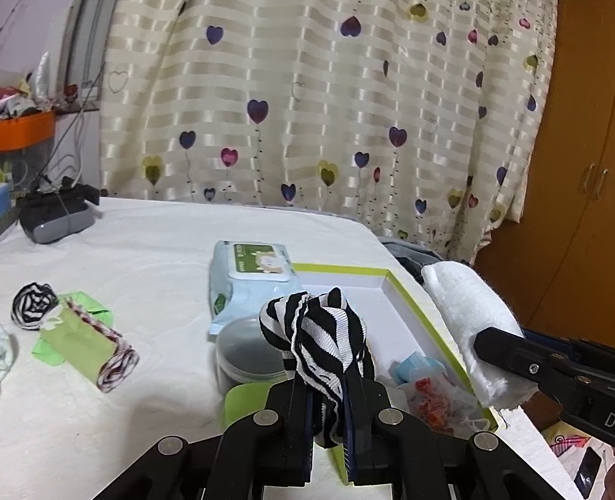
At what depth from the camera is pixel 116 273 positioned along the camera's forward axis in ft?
1.19

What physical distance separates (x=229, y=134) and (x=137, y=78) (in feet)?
0.94

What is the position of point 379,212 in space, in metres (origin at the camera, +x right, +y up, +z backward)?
(0.237, 0.125, -1.000)

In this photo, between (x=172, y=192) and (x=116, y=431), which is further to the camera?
(x=172, y=192)

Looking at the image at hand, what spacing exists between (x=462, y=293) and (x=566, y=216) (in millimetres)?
928

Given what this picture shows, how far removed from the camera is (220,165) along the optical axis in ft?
2.49

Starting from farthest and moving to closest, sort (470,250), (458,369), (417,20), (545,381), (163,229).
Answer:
(470,250), (417,20), (163,229), (458,369), (545,381)

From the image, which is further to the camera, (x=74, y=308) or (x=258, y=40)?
(x=258, y=40)

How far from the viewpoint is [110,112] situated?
1.755ft

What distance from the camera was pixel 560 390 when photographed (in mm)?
87

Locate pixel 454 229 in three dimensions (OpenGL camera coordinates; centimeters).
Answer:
(54.9, 8.5, -106.3)

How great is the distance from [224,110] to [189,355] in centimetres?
63.1

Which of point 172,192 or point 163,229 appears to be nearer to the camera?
point 163,229

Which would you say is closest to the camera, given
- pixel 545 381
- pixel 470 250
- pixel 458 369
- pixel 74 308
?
pixel 545 381

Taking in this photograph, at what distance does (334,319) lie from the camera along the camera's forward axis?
103 millimetres

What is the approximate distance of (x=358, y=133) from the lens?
80.0cm

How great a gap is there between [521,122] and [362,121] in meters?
0.57

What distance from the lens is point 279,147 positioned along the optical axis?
760mm

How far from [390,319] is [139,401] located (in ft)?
1.03

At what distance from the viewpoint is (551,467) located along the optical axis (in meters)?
0.19

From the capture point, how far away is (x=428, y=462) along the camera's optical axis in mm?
55

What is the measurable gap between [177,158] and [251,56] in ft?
1.05

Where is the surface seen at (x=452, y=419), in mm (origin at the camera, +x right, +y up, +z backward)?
(128, -148, -221)
